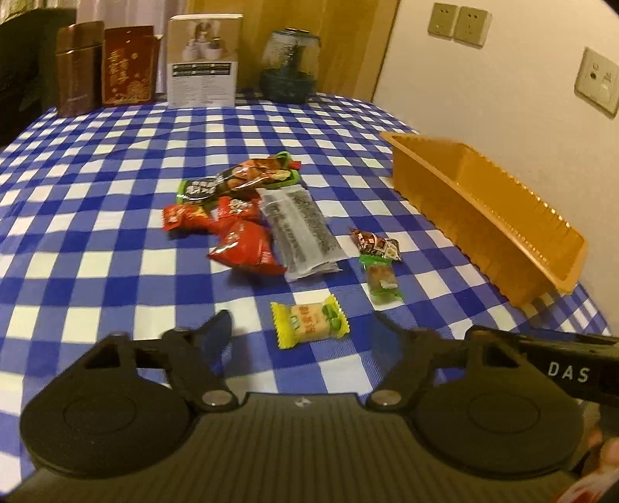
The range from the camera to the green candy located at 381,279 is 0.209 m.
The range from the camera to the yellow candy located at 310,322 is 0.172 m.
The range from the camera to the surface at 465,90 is 0.449 m.
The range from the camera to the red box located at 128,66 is 0.397 m.
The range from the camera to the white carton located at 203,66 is 0.427 m.
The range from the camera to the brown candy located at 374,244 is 0.234 m.
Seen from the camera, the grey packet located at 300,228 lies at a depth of 0.214 m.
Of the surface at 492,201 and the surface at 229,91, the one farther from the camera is the surface at 229,91.
